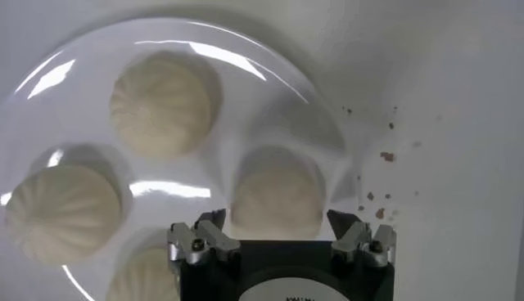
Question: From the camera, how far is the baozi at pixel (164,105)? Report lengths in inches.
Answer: about 8 in

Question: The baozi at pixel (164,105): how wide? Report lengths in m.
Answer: about 0.08 m

